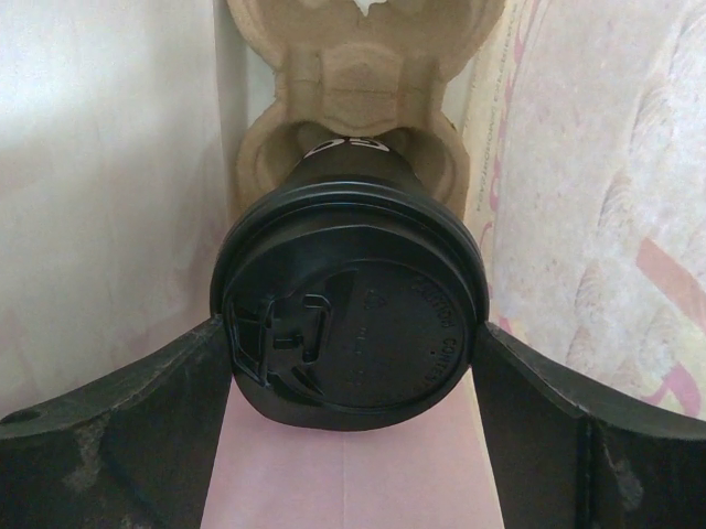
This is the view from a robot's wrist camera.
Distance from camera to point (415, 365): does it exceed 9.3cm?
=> yes
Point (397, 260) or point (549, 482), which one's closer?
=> point (549, 482)
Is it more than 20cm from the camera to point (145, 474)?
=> no
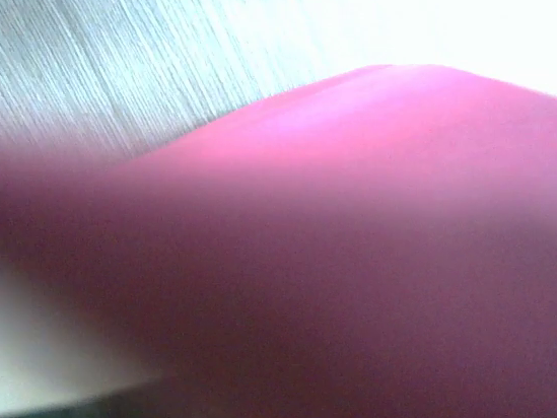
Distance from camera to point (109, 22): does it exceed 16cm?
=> yes
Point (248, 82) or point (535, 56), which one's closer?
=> point (248, 82)
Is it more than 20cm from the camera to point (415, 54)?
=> yes
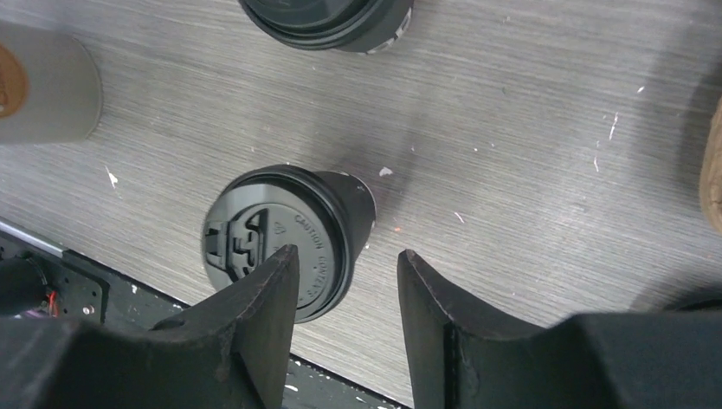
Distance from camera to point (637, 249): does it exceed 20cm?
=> yes
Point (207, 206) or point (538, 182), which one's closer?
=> point (538, 182)
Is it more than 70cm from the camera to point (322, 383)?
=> no
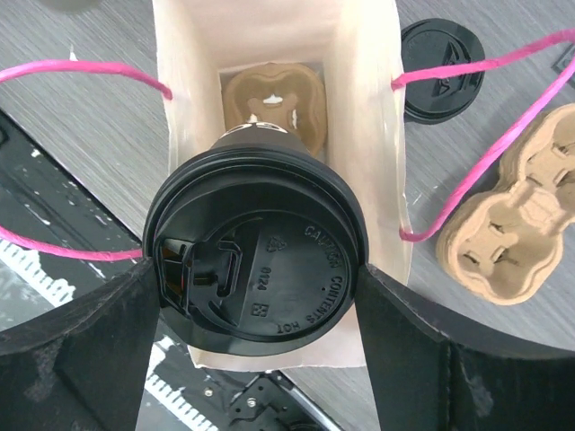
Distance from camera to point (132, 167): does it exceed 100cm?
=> no
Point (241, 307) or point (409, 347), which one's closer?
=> point (409, 347)
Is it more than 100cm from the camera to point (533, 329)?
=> no
